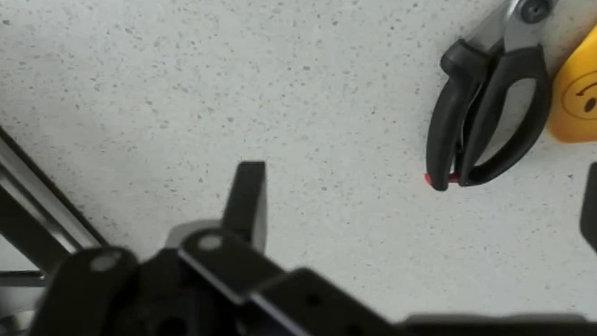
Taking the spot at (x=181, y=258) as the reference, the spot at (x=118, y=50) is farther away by 0.222 m.
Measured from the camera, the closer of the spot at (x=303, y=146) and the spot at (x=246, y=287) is the spot at (x=246, y=287).
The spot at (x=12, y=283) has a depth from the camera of 0.467 m.
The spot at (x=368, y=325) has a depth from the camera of 0.088 m.
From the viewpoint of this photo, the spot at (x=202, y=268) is 0.110 m away.
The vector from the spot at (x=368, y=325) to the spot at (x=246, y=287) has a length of 0.023 m.
